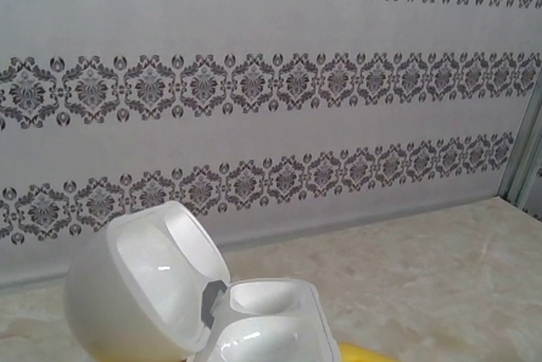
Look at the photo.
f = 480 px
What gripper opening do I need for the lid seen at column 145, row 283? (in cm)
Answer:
approx. 2.9 cm
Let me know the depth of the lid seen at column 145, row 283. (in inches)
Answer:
approx. 2.8 in
